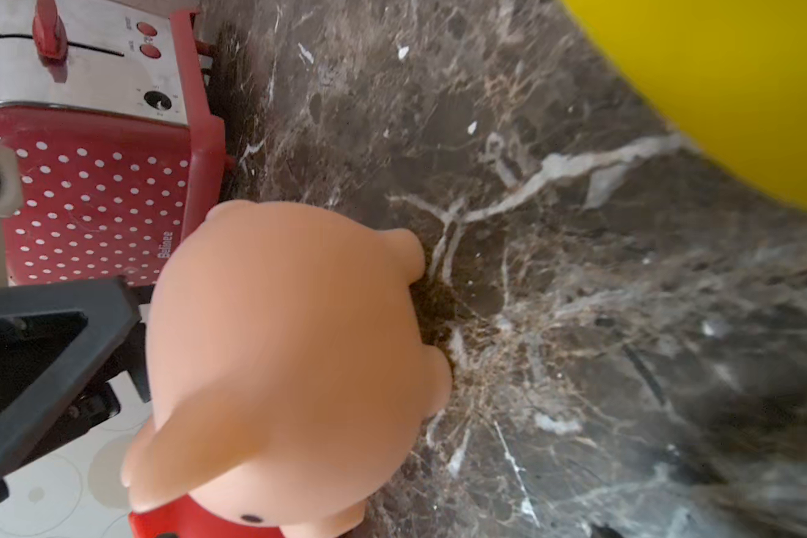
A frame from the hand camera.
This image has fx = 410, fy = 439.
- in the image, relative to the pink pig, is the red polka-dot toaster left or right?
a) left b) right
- a
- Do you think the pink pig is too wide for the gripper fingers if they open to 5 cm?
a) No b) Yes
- b
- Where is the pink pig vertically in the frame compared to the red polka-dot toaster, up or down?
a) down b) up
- a
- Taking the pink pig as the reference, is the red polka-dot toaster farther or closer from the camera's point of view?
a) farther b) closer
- a
